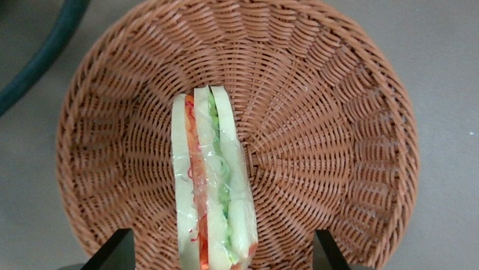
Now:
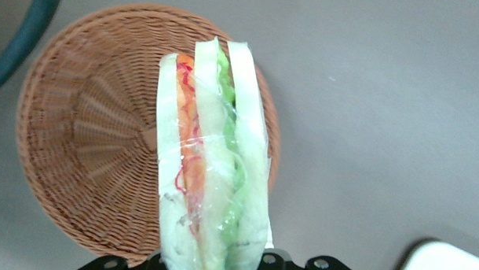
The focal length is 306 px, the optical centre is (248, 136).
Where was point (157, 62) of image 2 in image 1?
[261, 66]
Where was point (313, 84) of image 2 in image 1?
[447, 135]
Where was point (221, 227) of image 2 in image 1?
moved
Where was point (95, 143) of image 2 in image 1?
[152, 151]
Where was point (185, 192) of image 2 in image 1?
moved
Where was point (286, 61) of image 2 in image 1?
[421, 100]
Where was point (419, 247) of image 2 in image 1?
out of view
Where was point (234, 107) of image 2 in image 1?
moved
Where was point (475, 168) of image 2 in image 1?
out of view
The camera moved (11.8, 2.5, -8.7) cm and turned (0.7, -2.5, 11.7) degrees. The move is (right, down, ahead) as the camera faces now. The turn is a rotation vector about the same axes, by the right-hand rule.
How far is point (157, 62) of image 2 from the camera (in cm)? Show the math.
Match in image 1: (261, 66)
Lens distortion: small
With the camera's turn undone = (261, 66) rotated by (-0.7, 2.5, -11.7) degrees = (260, 67)
Disparity in x = 260 - 157 = 103 px
Pixels from centre = 260 - 248 = 12 px
Depth = (focal length * move right - pixels from centre * move ahead) / disparity = (306 * 11.8 - 12 * (-8.7)) / 103 = (3610.8 - (-104.4)) / 103 = 3715.2 / 103 = 36.1 cm
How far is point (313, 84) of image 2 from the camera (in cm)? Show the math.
Match in image 1: (447, 135)
Lens distortion: small
With the camera's turn undone = (447, 135) rotated by (-0.7, 2.5, -11.7) degrees = (462, 96)
Disparity in x = 462 - 313 = 149 px
Pixels from centre = 462 - 248 = 214 px
Depth = (focal length * move right - pixels from centre * move ahead) / disparity = (306 * 11.8 - 214 * (-8.7)) / 149 = (3610.8 - (-1861.8)) / 149 = 5472.6 / 149 = 36.7 cm
